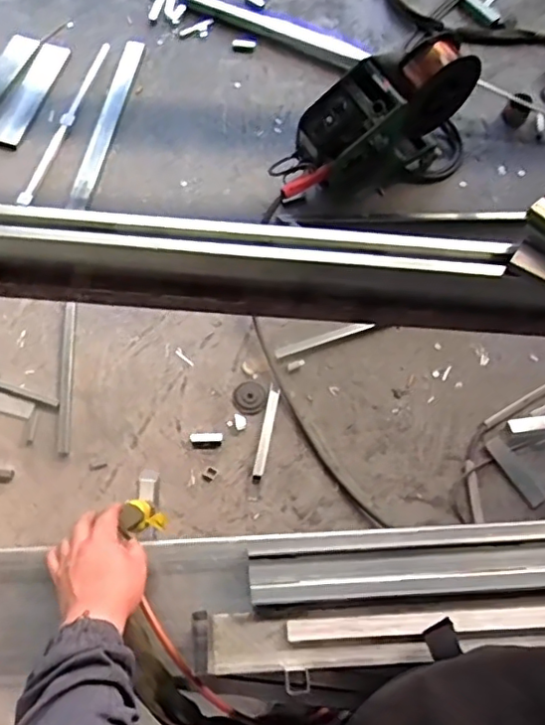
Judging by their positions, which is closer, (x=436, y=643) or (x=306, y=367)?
(x=436, y=643)

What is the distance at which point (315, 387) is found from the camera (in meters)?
1.675

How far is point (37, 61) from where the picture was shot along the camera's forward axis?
213.0cm

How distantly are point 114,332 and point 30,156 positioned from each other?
79.9cm

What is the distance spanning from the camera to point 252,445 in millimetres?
1586

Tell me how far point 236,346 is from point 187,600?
1.108 m

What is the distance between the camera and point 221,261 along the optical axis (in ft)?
3.234

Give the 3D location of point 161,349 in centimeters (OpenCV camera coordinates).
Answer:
(-31.4, -3.7, 171.6)

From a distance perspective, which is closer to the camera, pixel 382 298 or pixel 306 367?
pixel 382 298

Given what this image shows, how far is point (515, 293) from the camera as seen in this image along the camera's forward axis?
3.111 feet

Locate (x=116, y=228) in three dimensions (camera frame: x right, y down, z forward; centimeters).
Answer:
(-25.2, -21.5, 99.0)

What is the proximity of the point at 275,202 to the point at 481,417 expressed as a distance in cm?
86.3

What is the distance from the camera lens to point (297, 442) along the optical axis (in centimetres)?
159.7

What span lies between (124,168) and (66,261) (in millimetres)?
978

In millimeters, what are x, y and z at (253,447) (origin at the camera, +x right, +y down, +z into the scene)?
(-51, 224, 1585)

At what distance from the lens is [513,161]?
2.159m

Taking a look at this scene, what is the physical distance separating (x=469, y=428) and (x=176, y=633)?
46.86 inches

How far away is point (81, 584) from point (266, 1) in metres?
2.289

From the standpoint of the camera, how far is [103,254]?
1.002 meters

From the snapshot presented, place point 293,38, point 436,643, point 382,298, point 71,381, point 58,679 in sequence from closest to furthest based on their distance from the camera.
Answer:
point 58,679
point 436,643
point 382,298
point 71,381
point 293,38

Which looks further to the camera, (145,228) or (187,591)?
(145,228)

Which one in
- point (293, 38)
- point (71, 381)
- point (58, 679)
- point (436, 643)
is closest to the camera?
point (58, 679)

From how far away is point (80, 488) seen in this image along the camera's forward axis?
153.1 centimetres
